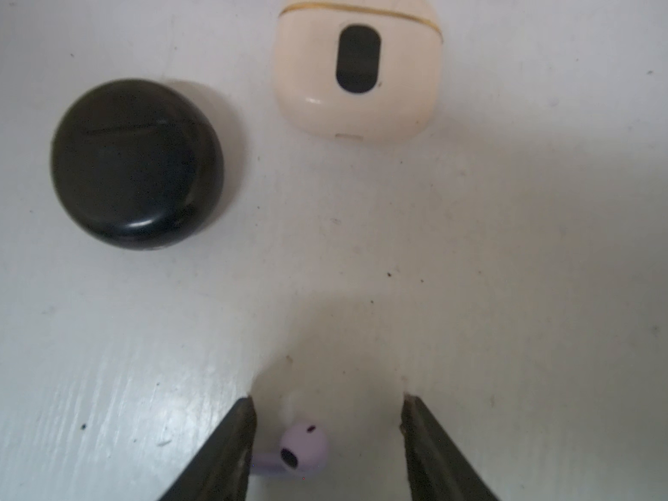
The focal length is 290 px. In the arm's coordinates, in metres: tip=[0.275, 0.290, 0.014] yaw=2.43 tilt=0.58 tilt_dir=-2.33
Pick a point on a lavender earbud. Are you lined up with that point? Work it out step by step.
Lavender earbud: pixel (304, 449)
Spot straight below the gripper: (325, 407)
Offset right in the picture ~ -0.007 m
Offset up in the picture ~ -0.013 m
Picture right, in the arm's axes = (cos(yaw), sin(yaw)) = (cos(2.43), sin(2.43)) = (-0.757, 0.653)
Picture up, in the arm's axes = (-sin(yaw), cos(yaw)) = (-0.653, -0.757)
Move = offset right * picture right + offset up * picture up = -0.007 * (-0.757, 0.653) + (-0.013) * (-0.653, -0.757) = (0.014, 0.005) m
New position = tip + move = (0.275, 0.290) + (0.014, 0.005) = (0.289, 0.295) m
Length of the move = sqrt(0.014**2 + 0.005**2) = 0.015 m
Lined up (within 0.02 m)? 0.015 < 0.02, so yes
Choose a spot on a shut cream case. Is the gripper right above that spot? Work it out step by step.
Shut cream case: pixel (356, 71)
Spot straight below the gripper: (325, 407)
Offset right in the picture ~ 0.009 m
Offset up in the picture ~ 0.097 m
Picture right, in the arm's axes = (cos(yaw), sin(yaw)) = (cos(2.43), sin(2.43)) = (-0.757, 0.653)
Picture up, in the arm's axes = (-sin(yaw), cos(yaw)) = (-0.653, -0.757)
Move = offset right * picture right + offset up * picture up = 0.009 * (-0.757, 0.653) + 0.097 * (-0.653, -0.757) = (-0.070, -0.068) m
New position = tip + move = (0.275, 0.290) + (-0.070, -0.068) = (0.205, 0.222) m
Length of the move = sqrt((-0.070)**2 + (-0.068)**2) = 0.098 m
Lined up (within 0.02 m)? 0.098 >= 0.02, so no
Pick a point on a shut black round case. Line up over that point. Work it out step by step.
Shut black round case: pixel (137, 162)
Spot straight below the gripper: (325, 407)
Offset right in the picture ~ -0.056 m
Offset up in the picture ~ 0.074 m
Picture right, in the arm's axes = (cos(yaw), sin(yaw)) = (cos(2.43), sin(2.43)) = (-0.757, 0.653)
Picture up, in the arm's axes = (-sin(yaw), cos(yaw)) = (-0.653, -0.757)
Move = offset right * picture right + offset up * picture up = -0.056 * (-0.757, 0.653) + 0.074 * (-0.653, -0.757) = (-0.006, -0.093) m
New position = tip + move = (0.275, 0.290) + (-0.006, -0.093) = (0.269, 0.197) m
Length of the move = sqrt((-0.006)**2 + (-0.093)**2) = 0.093 m
Lined up before moving (within 0.02 m)? 0.093 >= 0.02, so no
